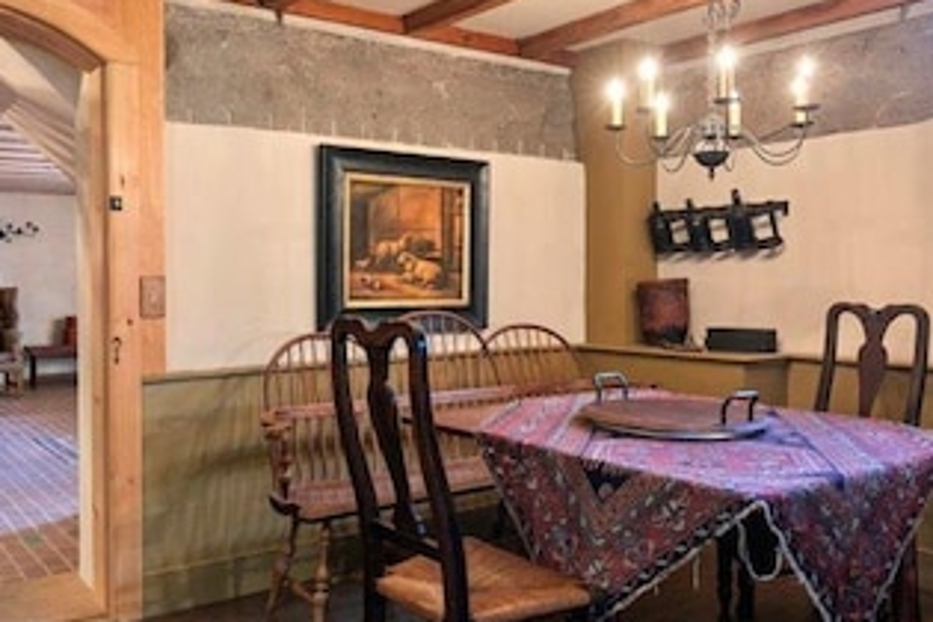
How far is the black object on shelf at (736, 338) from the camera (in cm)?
405.5
